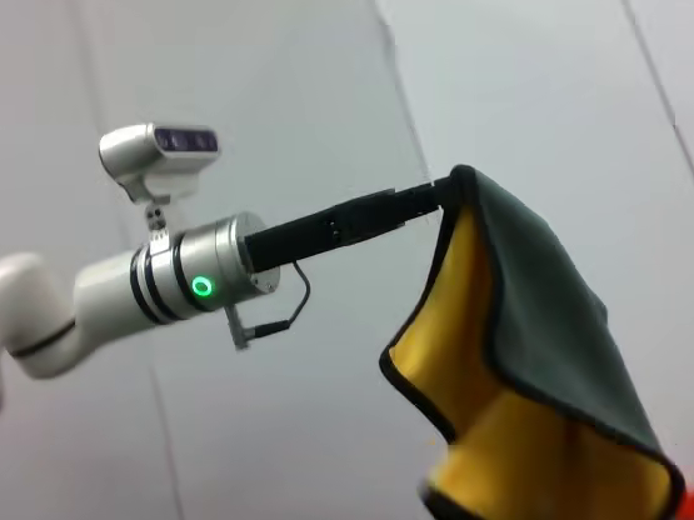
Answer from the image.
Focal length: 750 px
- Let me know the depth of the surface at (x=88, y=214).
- 81.9 centimetres
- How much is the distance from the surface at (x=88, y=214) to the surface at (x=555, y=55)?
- 50.8 centimetres
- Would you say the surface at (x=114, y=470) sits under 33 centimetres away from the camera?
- no
